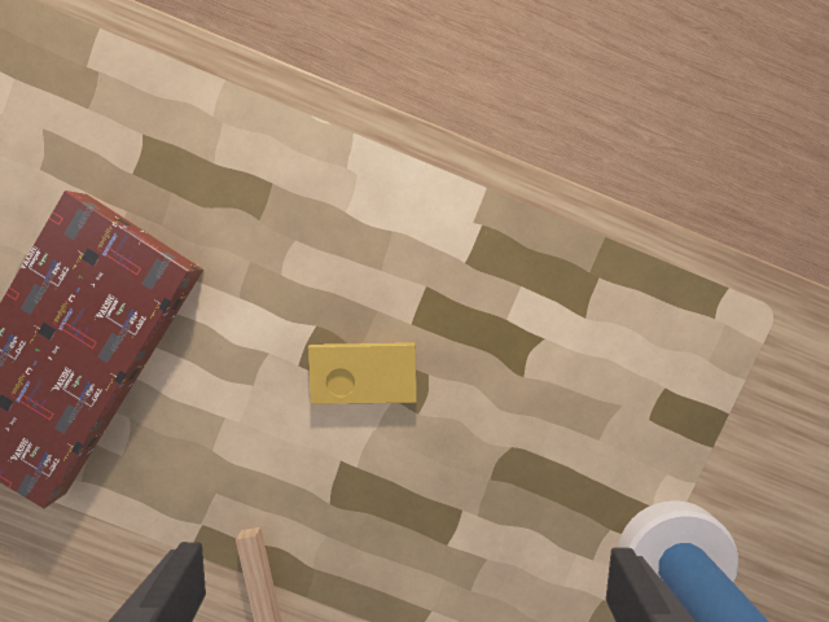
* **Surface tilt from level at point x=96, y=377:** 0°
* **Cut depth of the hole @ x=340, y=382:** 3mm
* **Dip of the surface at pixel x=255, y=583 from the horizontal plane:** 0°
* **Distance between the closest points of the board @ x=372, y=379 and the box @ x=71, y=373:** 101mm
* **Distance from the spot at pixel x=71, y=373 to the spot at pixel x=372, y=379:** 225mm
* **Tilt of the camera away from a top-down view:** 6°
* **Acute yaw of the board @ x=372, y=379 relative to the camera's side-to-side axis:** 1°
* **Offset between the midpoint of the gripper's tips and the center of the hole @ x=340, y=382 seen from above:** 60mm
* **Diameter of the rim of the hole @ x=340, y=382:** 23mm
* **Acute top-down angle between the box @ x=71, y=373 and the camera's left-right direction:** 57°
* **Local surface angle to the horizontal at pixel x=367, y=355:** 0°
